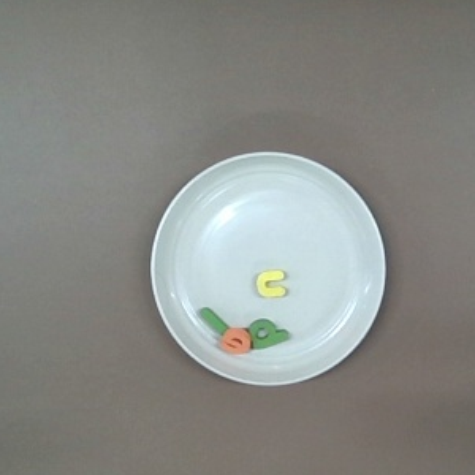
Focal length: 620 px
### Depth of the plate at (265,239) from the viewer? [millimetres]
around 536mm

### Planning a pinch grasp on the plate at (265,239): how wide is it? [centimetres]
around 19.9cm

